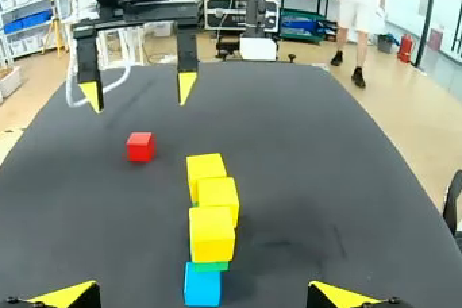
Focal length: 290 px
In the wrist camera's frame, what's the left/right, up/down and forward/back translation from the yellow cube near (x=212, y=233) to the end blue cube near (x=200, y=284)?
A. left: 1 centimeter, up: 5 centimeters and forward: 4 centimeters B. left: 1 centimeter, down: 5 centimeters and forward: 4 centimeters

B.

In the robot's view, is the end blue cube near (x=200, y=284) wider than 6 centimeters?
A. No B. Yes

A.

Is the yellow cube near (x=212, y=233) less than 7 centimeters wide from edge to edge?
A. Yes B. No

A.

